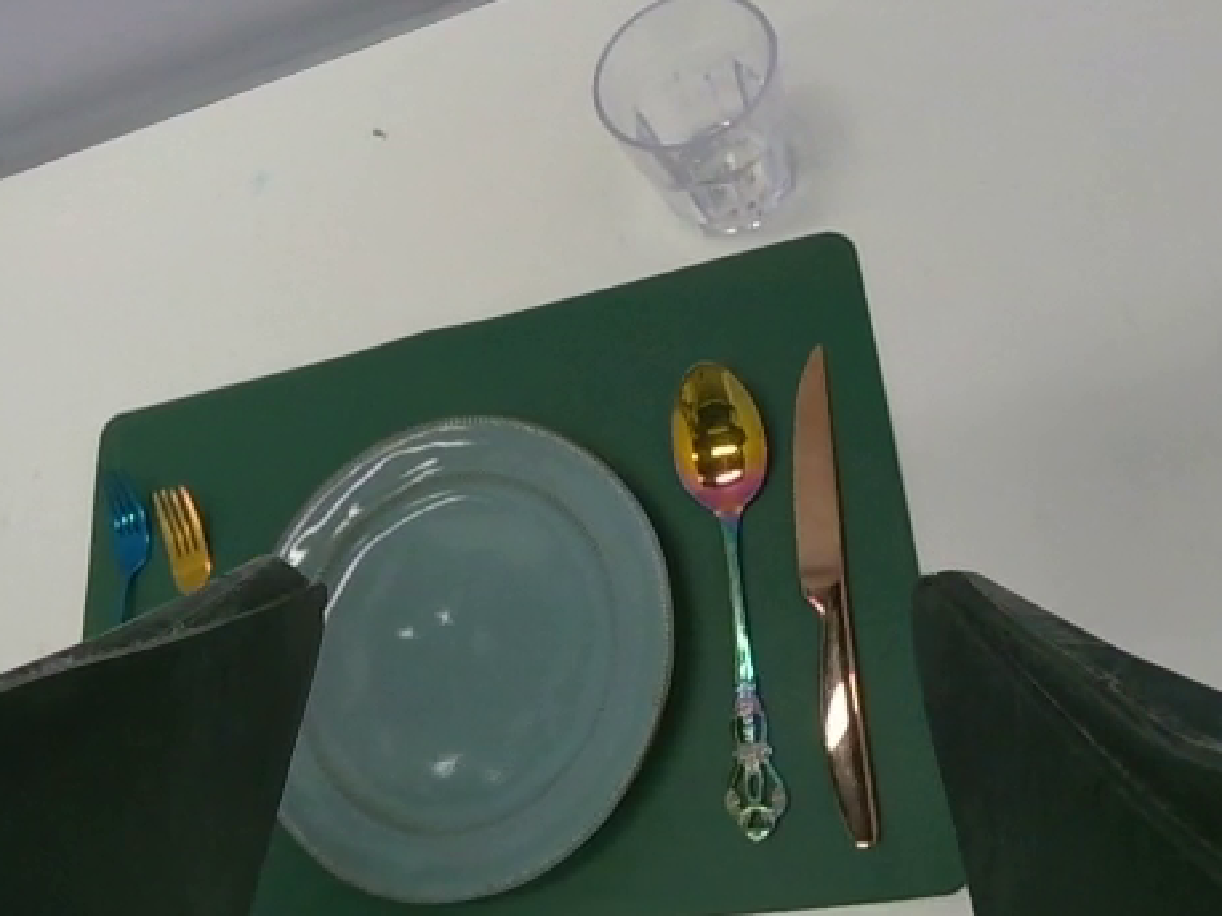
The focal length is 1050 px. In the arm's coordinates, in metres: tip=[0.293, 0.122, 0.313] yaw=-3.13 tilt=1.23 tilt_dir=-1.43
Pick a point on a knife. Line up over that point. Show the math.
Knife: at (815, 456)
Spot straight below the gripper: (869, 744)
Offset right in the picture ≈ -0.015 m
Offset up in the picture ≈ 0.125 m
Picture right, in the arm's axes = (cos(yaw), sin(yaw)) = (cos(-3.13), sin(-3.13)) = (-1.000, -0.012)
Picture up, in the arm's axes = (-sin(yaw), cos(yaw)) = (0.012, -1.000)
Move = offset right × picture right + offset up × picture up = -0.015 × (-1.000, -0.012) + 0.125 × (0.012, -1.000) = (0.017, -0.125) m
New position = tip + move = (0.293, 0.122) + (0.017, -0.125) = (0.310, -0.003) m
Distance to move = √(0.017² + (-0.125)²) = 0.126 m
Lined up to begin with (within 0.02 m)? 0.126 ≥ 0.02, so no
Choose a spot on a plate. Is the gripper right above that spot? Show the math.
Plate: at (491, 683)
Spot straight below the gripper: (869, 744)
Offset right in the picture ≈ -0.168 m
Offset up in the picture ≈ 0.031 m
Picture right, in the arm's axes = (cos(yaw), sin(yaw)) = (cos(-3.13), sin(-3.13)) = (-1.000, -0.012)
Picture up, in the arm's axes = (-sin(yaw), cos(yaw)) = (0.012, -1.000)
Move = offset right × picture right + offset up × picture up = -0.168 × (-1.000, -0.012) + 0.031 × (0.012, -1.000) = (0.168, -0.029) m
New position = tip + move = (0.293, 0.122) + (0.168, -0.029) = (0.461, 0.093) m
Distance to move = √(0.168² + (-0.029)²) = 0.170 m
Lined up (within 0.02 m)? 0.170 ≥ 0.02, so no
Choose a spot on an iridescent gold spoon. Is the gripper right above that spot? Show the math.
Iridescent gold spoon: at (717, 427)
Spot straight below the gripper: (869, 744)
Offset right in the picture ≈ -0.053 m
Offset up in the picture ≈ 0.136 m
Picture right, in the arm's axes = (cos(yaw), sin(yaw)) = (cos(-3.13), sin(-3.13)) = (-1.000, -0.012)
Picture up, in the arm's axes = (-sin(yaw), cos(yaw)) = (0.012, -1.000)
Move = offset right × picture right + offset up × picture up = -0.053 × (-1.000, -0.012) + 0.136 × (0.012, -1.000) = (0.055, -0.135) m
New position = tip + move = (0.293, 0.122) + (0.055, -0.135) = (0.348, -0.013) m
Distance to move = √(0.055² + (-0.135)²) = 0.146 m
Lined up (within 0.02 m)? 0.146 ≥ 0.02, so no
